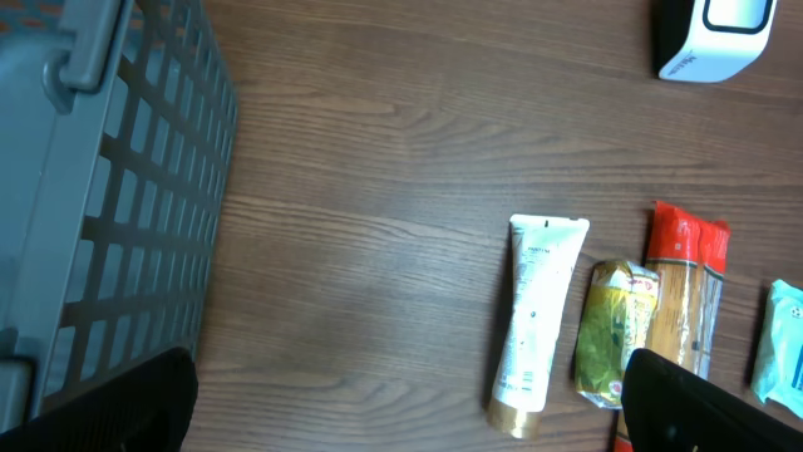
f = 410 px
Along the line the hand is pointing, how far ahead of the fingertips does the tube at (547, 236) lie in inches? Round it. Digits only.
11

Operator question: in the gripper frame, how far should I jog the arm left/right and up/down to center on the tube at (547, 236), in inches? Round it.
right: 6 / down: 4

